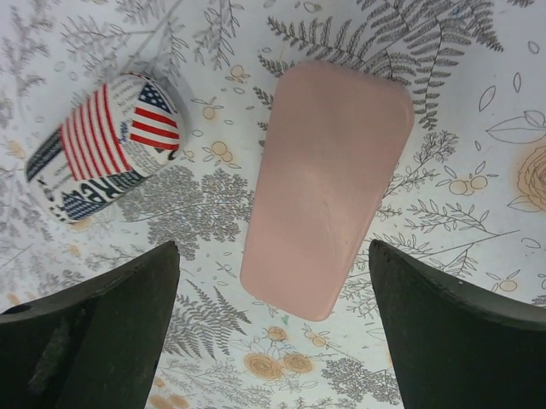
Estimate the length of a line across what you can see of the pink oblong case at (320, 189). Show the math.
Real size ≈ 6.8 cm
Endpoints: (260, 166), (376, 211)
Size in the image = sqrt((376 - 260)^2 + (211 - 166)^2) = 124 px
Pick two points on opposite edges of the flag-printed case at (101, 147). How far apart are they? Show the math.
Real size ≈ 6.0 cm
Endpoints: (73, 111), (132, 187)
Size in the image = sqrt((132 - 73)^2 + (187 - 111)^2) = 96 px
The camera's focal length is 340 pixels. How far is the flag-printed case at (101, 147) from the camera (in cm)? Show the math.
Distance = focal length * real size / size in the image = 340 * 6.0 / 96 = 21.2 cm
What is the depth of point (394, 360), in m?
0.119
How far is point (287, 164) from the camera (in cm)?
18.2
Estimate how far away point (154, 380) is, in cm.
42.2
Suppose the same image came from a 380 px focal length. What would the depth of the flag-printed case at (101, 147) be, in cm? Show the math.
Distance = focal length * real size / size in the image = 380 * 6.0 / 96 = 23.8 cm
